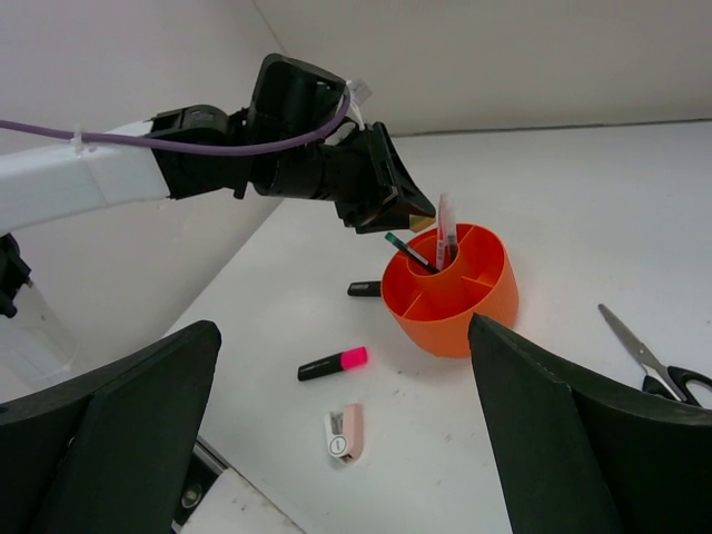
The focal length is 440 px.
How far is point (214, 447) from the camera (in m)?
0.61
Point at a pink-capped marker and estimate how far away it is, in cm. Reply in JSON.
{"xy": [352, 358], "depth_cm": 58.1}
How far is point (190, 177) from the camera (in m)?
0.37
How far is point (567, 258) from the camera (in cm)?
54.5
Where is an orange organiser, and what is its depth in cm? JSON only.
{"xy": [434, 306], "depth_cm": 49.4}
